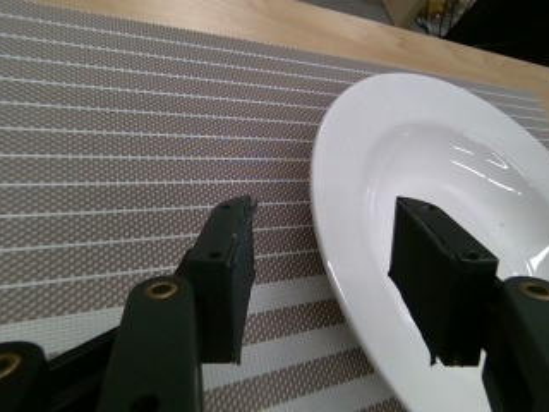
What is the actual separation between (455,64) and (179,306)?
0.351m

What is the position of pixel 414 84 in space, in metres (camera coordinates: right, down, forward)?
(0.081, -0.070, 0.212)

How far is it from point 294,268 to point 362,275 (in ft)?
0.122

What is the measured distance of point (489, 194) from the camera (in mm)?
225

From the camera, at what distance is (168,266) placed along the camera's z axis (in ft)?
0.478

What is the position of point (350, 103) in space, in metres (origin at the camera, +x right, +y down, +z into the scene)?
(0.037, -0.050, 0.180)

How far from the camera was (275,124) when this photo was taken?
0.204 metres

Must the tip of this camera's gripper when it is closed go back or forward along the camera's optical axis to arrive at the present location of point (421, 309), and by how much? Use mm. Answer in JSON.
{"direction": "back", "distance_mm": 32}

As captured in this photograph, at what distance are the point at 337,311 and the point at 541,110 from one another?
1.095 feet

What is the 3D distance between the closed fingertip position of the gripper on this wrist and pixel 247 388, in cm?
6.8

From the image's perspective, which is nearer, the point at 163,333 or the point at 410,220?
the point at 163,333

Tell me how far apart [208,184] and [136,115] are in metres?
0.046

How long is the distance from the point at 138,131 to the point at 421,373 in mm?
151

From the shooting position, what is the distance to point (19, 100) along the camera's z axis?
0.505 ft

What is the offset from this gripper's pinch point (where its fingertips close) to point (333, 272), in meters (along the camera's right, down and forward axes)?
(0.006, 0.015, 0.016)

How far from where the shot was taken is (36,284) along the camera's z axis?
4.97 inches

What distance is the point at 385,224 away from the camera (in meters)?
0.191

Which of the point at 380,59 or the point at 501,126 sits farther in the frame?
the point at 380,59

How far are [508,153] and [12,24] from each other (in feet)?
0.892

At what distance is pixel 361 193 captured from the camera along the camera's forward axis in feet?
0.535

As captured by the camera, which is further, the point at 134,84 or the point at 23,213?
the point at 134,84

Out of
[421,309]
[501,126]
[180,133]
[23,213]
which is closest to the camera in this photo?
[421,309]

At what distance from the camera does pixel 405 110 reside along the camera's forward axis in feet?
0.666

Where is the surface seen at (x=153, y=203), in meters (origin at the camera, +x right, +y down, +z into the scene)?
(-0.050, -0.001, 0.155)

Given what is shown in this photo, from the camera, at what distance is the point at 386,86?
0.655 feet

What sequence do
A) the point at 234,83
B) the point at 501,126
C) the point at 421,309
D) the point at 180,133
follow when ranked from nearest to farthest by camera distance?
the point at 421,309 → the point at 180,133 → the point at 234,83 → the point at 501,126

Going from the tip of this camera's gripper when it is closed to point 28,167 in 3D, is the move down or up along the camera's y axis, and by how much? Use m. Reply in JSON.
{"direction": "up", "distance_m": 0.022}
